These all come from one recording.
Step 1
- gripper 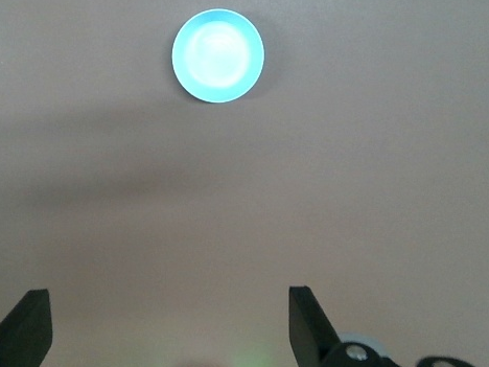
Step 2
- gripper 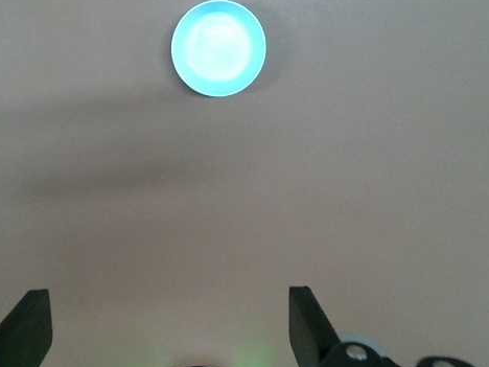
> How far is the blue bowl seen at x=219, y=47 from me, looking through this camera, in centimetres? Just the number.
54.6
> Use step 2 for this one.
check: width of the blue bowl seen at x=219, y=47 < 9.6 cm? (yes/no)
No.
